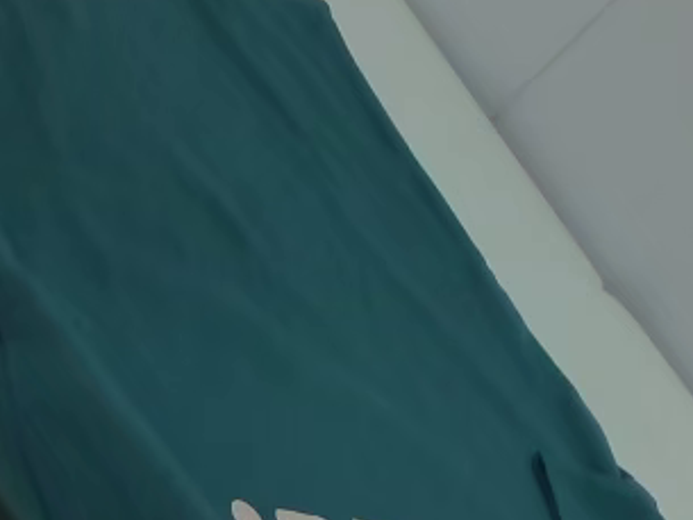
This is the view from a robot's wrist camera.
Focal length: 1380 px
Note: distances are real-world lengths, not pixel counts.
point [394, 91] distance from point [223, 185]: 374 mm.
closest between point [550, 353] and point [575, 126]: Point [550, 353].
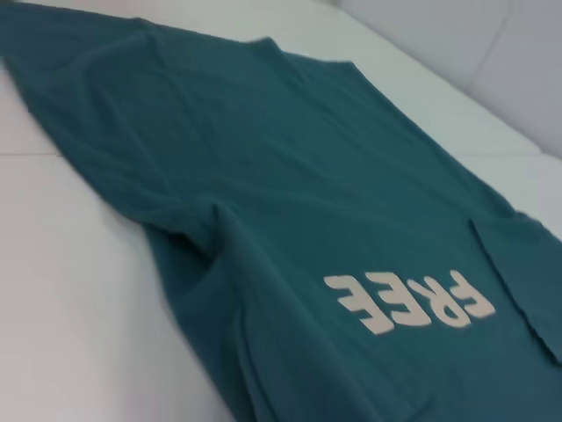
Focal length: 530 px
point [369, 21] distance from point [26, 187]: 940 mm.
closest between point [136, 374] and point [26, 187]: Point [136, 374].
